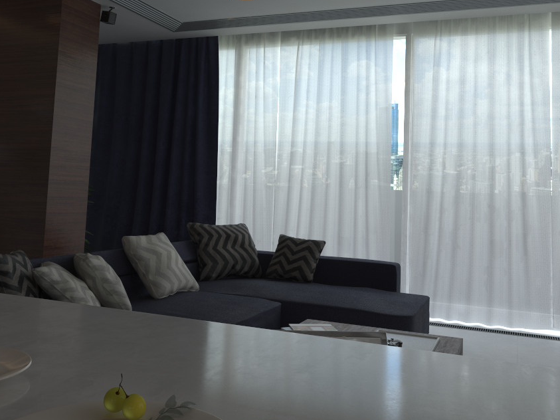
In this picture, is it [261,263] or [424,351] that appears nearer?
[424,351]

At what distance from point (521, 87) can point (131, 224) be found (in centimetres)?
399

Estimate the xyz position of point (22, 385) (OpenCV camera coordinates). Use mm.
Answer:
(-316, 214, 752)

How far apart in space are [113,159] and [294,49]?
2.25m

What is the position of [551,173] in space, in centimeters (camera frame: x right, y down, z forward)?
(216, -29, 467)

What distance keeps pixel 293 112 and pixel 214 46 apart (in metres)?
1.12

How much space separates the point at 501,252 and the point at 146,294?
2846mm

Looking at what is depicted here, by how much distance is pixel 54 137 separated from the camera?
449 centimetres

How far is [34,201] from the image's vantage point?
4.53 metres

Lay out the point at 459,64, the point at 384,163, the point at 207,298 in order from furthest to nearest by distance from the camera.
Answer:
1. the point at 384,163
2. the point at 459,64
3. the point at 207,298

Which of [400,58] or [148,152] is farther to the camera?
[148,152]

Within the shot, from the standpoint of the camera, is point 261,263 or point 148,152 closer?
point 261,263

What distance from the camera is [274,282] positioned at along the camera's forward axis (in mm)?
4530

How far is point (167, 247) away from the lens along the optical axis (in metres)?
3.98

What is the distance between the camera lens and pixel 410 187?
5091 millimetres

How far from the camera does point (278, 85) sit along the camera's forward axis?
18.4 ft

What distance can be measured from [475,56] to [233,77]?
92.3 inches

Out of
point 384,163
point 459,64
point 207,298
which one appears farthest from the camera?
point 384,163

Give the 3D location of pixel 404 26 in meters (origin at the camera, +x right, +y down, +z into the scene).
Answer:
(1.14, -1.67, 5.21)

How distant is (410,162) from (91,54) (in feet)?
9.55

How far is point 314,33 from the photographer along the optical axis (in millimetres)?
5479

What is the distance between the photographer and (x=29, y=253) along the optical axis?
14.9ft

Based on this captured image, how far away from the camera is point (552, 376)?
2.90 feet
